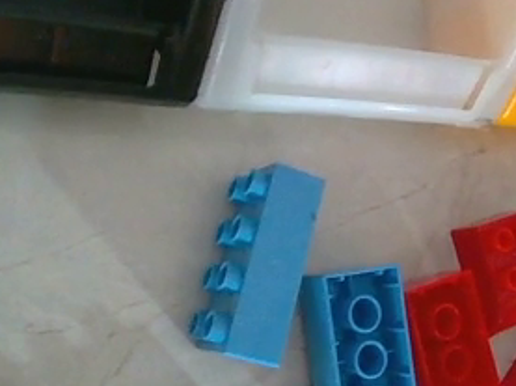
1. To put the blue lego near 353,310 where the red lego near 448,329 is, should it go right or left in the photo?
right
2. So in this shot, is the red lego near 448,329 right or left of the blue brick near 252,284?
right
